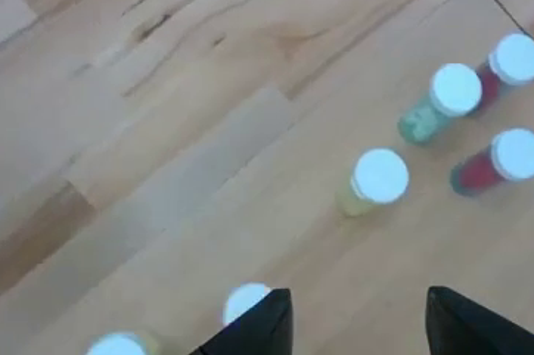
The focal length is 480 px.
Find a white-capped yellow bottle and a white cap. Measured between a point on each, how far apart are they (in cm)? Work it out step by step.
White-capped yellow bottle: pixel (378, 183), depth ≈ 23.2 cm
White cap: pixel (456, 83), depth ≈ 24.5 cm
Gap in the image plane ≈ 6.8 cm
Depth gap = 24.5 − 23.2 = 1.3 cm
Total distance = √(gap in the image plane² + depth gap²) = √(6.8² + 1.3²) = 6.9 cm
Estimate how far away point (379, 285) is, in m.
0.29
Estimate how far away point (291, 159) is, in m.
0.29
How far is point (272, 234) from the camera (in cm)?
28.2
